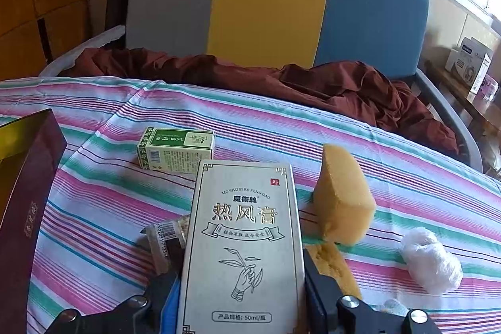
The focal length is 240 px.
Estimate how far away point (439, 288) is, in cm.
15.6
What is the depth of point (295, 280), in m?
0.095
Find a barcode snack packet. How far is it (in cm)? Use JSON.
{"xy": [165, 238], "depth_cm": 16.8}
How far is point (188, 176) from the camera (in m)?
0.233
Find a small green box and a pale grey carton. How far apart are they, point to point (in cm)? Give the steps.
Small green box: at (177, 151), depth ≈ 21.4 cm
Pale grey carton: at (244, 230), depth ≈ 11.0 cm
Gap across the image ≈ 8.1 cm
Depth gap = 21.4 − 11.0 = 10.4 cm
Straight-line distance = √(gap across the image² + depth gap²) = √(8.1² + 10.4²) = 13.2 cm
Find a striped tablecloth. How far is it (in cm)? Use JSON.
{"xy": [427, 190], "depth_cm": 25.5}
